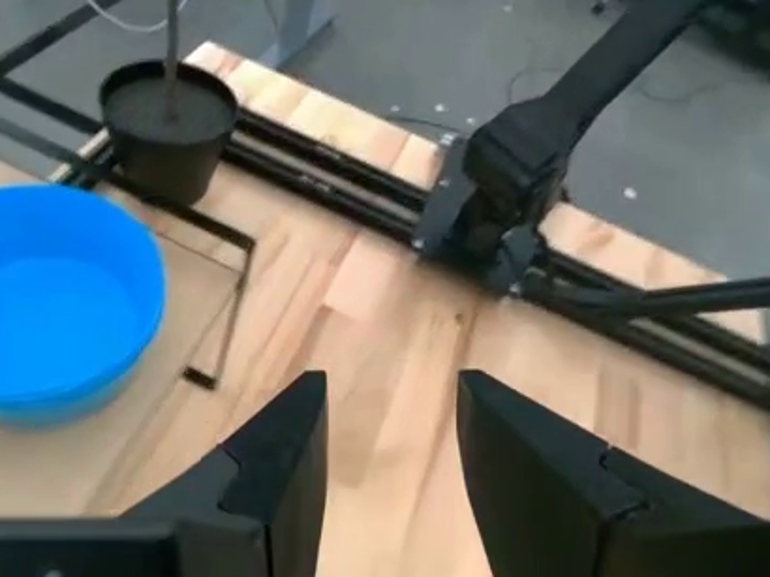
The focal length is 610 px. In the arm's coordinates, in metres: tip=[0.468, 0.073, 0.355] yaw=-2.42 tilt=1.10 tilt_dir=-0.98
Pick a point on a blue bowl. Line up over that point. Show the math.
Blue bowl: at (19, 320)
Going straight down, the gripper lands: below the image
Error right in the image: about -0.134 m
Error up in the image: about 0.139 m
Image right, in the arm's axes = (cos(yaw), sin(yaw)) = (cos(-2.42), sin(-2.42)) = (-0.751, -0.661)
Image up, in the arm's axes = (-sin(yaw), cos(yaw)) = (0.661, -0.751)
Move = error right * image right + error up * image up = -0.134 * (-0.751, -0.661) + 0.139 * (0.661, -0.751) = (0.193, -0.016) m
Target = tip + move = (0.468, 0.073) + (0.193, -0.016) = (0.661, 0.057) m
Length of the move = sqrt(0.193^2 + (-0.016)^2) = 0.194 m
Lined up before moving (within 0.02 m)? 0.194 >= 0.02, so no
